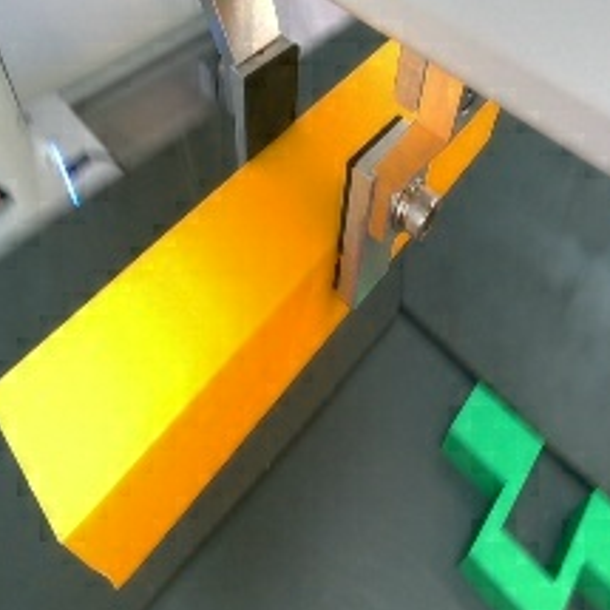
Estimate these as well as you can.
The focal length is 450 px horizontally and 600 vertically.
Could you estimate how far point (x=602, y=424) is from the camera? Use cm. Close to 36.6 centimeters.
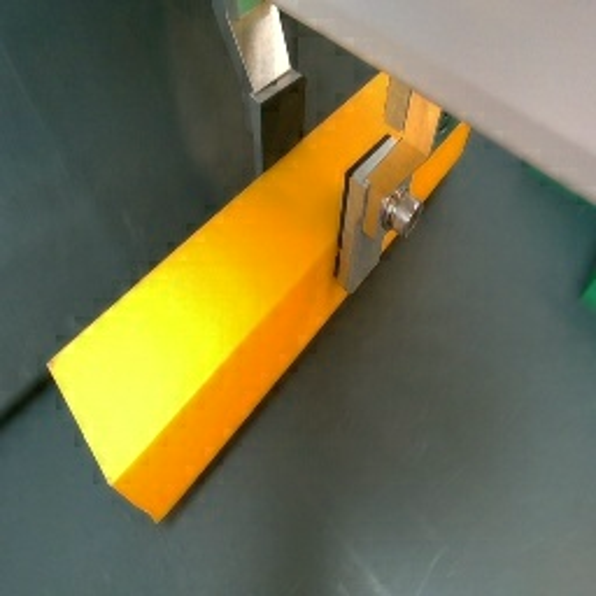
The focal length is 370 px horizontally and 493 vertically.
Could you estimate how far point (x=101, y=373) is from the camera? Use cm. Close to 11.2 centimeters.
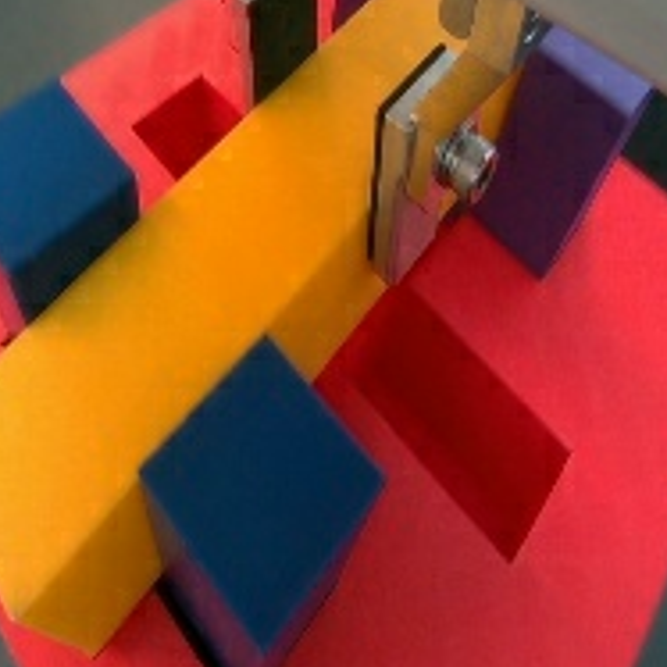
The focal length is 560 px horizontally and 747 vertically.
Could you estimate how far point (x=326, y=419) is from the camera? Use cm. Close to 10.5 centimeters.
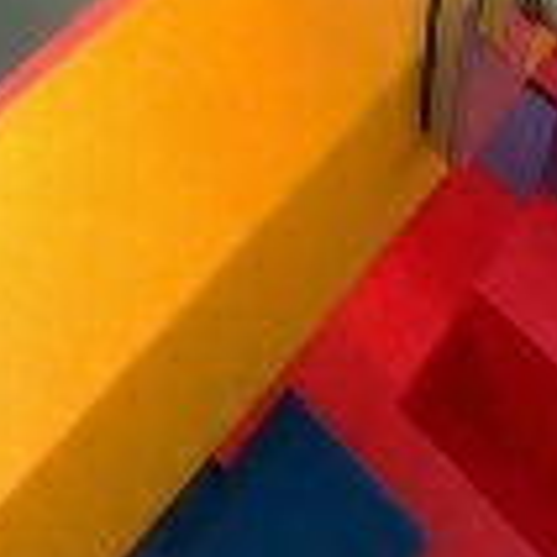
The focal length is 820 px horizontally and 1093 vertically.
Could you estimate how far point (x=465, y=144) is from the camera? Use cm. Close to 12.8 centimeters.
